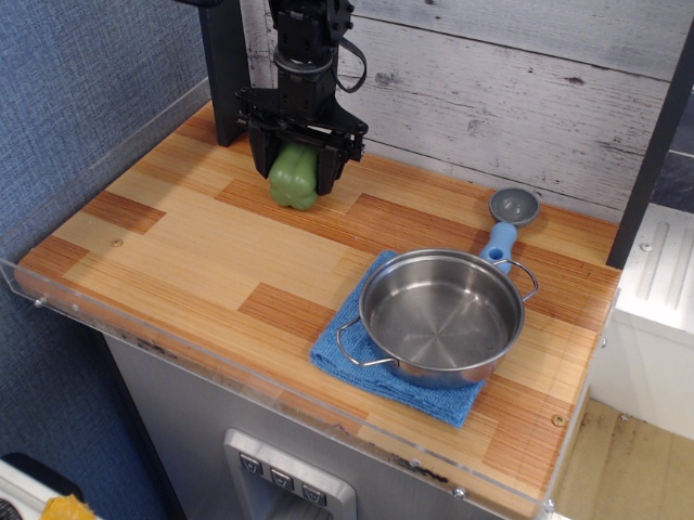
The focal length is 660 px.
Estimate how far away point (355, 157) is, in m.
0.488
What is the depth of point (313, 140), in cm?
49.1
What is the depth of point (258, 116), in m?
0.493
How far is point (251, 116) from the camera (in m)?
0.500
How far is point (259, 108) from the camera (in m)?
0.495
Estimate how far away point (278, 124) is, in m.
0.496
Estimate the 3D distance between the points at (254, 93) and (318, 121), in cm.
5.6
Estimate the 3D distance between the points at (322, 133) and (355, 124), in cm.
3.0
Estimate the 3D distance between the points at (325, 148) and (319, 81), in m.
0.049
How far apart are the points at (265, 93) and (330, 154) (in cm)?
6.8
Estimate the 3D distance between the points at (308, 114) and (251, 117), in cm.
5.1
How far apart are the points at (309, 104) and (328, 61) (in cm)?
3.3
